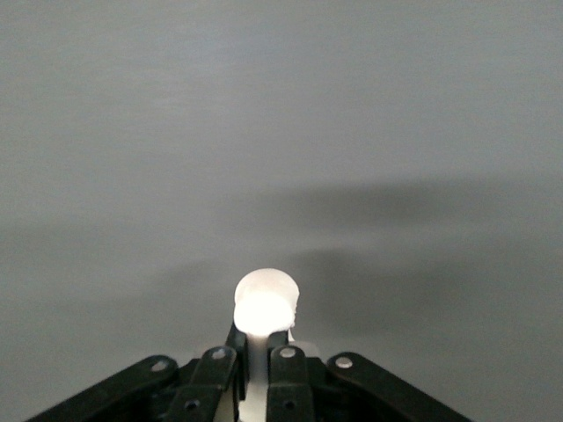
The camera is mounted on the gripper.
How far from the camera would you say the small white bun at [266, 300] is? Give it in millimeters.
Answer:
137 mm
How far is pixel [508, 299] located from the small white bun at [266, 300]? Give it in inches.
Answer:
7.8 in
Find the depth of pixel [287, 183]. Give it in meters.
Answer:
0.223 m
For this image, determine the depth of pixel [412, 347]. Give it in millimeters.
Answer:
251 mm
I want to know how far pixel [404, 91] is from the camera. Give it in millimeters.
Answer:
208 mm
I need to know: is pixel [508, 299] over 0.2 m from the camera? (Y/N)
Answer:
Y
